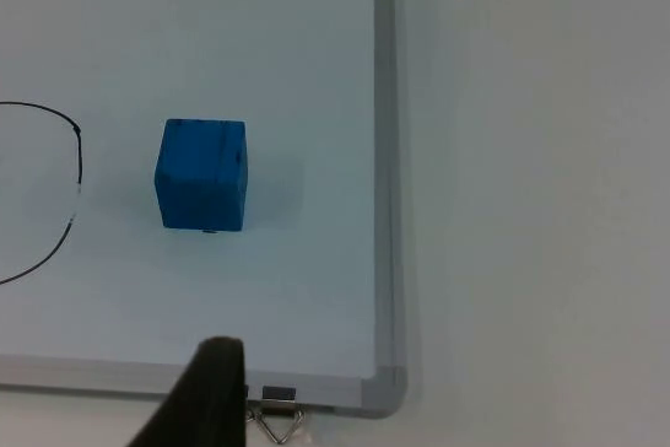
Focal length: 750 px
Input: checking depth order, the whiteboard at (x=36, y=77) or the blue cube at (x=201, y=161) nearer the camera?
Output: blue cube
